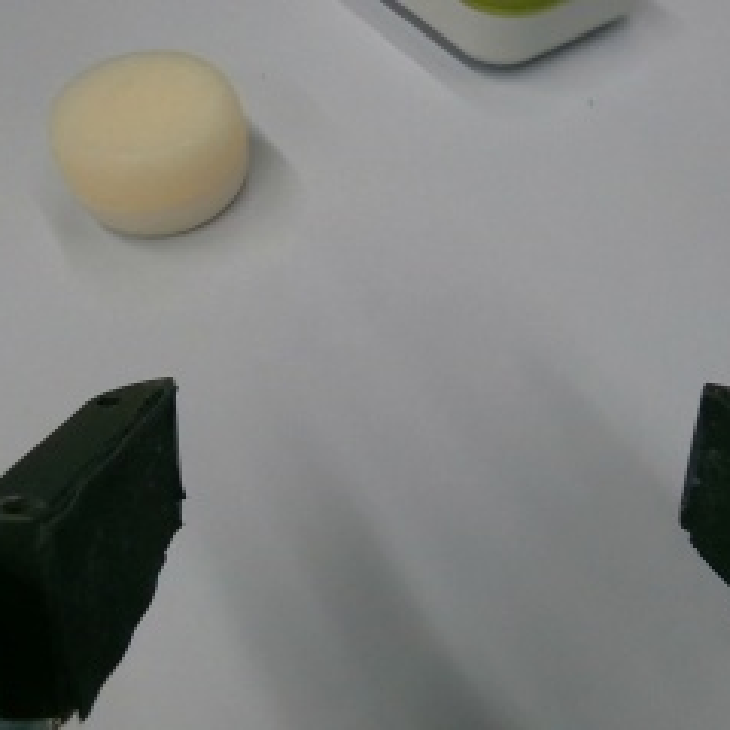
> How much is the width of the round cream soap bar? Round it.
~6 cm.
